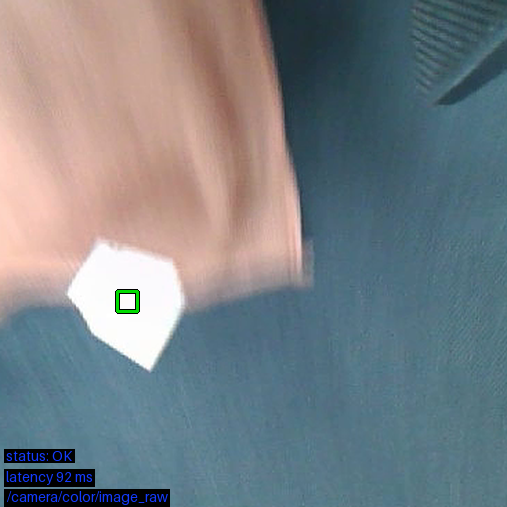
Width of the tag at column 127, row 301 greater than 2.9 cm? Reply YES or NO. YES
